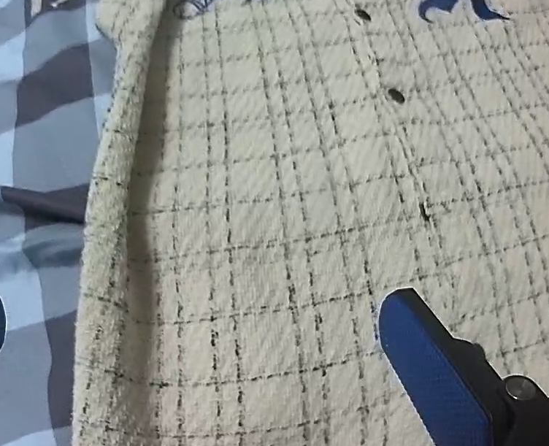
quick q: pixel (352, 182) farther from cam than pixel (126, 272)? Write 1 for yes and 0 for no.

1

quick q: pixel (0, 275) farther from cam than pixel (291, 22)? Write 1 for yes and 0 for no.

0

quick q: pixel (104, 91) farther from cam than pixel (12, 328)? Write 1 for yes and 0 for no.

1

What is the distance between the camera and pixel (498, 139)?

303 mm

